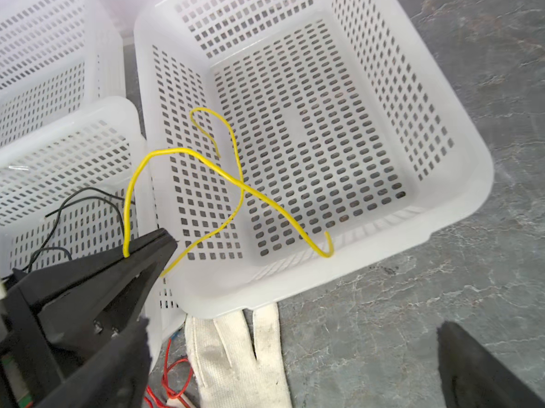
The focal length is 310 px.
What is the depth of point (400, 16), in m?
0.268
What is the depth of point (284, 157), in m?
0.371
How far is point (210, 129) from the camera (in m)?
0.395
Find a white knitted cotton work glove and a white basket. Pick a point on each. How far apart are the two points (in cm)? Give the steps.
White knitted cotton work glove: pixel (239, 375), depth ~ 30.9 cm
White basket: pixel (283, 40), depth ~ 42.7 cm
Gap in the image plane ~ 36.0 cm
Depth gap = 42.7 - 30.9 = 11.8 cm
Distance = sqrt(gap in the image plane**2 + depth gap**2) = sqrt(36.0**2 + 11.8**2) = 37.9 cm
